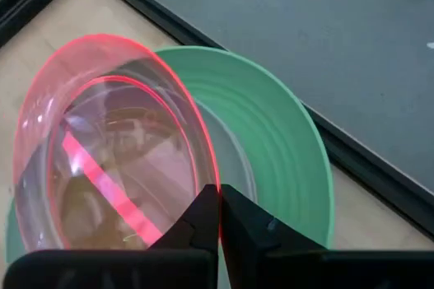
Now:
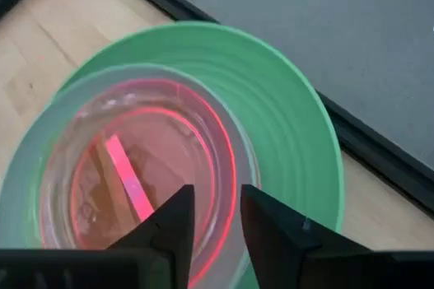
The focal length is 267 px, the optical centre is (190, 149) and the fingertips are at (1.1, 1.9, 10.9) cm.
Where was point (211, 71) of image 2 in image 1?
[212, 91]
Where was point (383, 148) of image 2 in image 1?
[373, 165]
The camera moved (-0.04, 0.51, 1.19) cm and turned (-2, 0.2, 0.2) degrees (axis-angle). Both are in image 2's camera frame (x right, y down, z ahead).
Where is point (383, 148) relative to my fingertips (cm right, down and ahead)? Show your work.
In image 1: (373, 165)
Lens distortion: small
Without the rotation = (373, 165) rotated by (2, -0.2, -0.2) degrees = (371, 155)
Shift in x = 371 - 383 = -12 px
Pixels from centre = 371 - 190 = 181 px
Depth = (focal length · move right - pixels from centre · move ahead) / shift = (267 · (-0.04) - 181 · 1.19) / (-12) = (-10.68 - 215.39) / (-12) = -226.07 / (-12) = 18.8 cm
Right of the camera ≈ 13.8 cm
Down from the camera ≈ -0.1 cm
From the fingertips = (right, down, depth) - fingertips = (13.8, -0.1, 18.8) - (1.1, 1.9, 10.9) = (12.7, -2.0, 7.9) cm
Between the fingers? no
